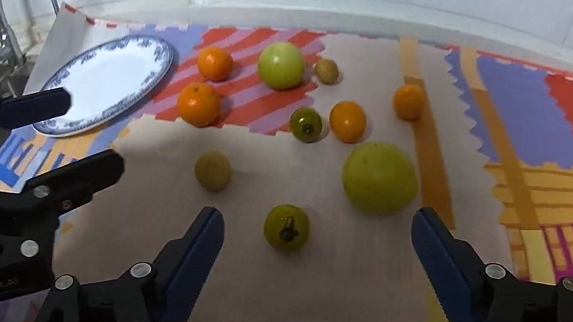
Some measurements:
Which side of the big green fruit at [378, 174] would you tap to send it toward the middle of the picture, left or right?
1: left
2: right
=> 2: right
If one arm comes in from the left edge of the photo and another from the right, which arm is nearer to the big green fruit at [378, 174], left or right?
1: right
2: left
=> 1: right
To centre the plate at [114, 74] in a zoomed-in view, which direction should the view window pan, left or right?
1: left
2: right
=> 1: left
